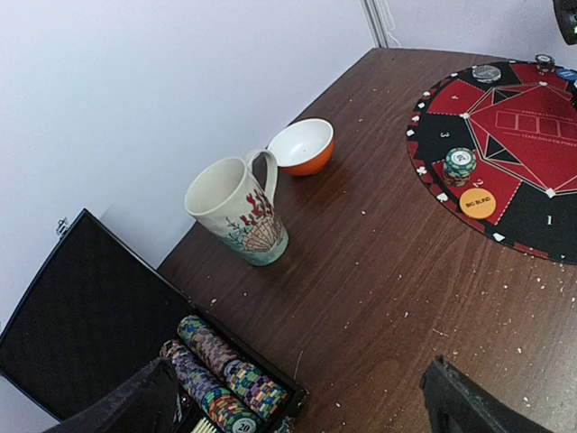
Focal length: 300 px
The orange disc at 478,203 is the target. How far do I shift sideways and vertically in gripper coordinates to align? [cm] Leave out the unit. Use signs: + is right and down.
(+22.5, +3.2)
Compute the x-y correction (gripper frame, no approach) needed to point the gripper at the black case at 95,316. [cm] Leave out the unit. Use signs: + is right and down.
(-28.7, +17.5)
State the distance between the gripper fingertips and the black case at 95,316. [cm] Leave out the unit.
38.7
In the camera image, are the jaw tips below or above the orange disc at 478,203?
below
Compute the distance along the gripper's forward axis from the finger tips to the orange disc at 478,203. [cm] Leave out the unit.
26.0
